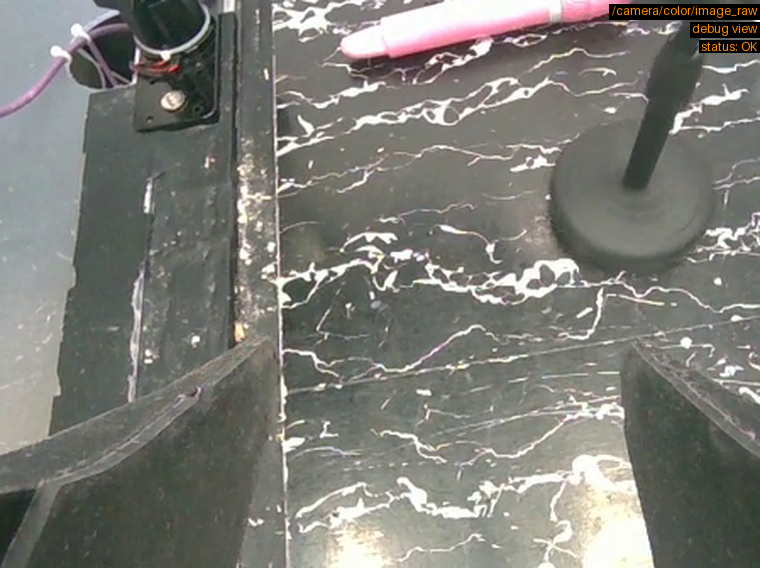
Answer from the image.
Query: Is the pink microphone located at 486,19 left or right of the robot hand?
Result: right
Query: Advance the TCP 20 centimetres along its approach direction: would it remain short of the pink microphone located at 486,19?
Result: Yes
